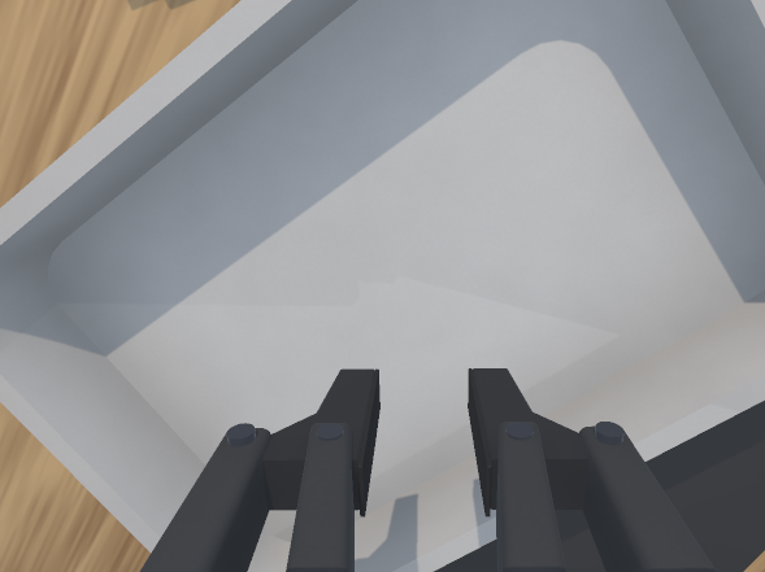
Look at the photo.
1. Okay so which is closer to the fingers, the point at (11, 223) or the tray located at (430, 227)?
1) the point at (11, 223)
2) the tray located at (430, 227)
2
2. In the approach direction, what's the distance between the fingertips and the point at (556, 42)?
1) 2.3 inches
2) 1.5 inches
1
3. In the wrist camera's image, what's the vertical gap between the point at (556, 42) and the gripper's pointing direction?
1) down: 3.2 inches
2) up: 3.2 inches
2
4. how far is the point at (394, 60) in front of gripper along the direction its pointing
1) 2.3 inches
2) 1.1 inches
1
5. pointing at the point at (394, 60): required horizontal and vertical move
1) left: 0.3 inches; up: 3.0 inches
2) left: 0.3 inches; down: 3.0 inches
1
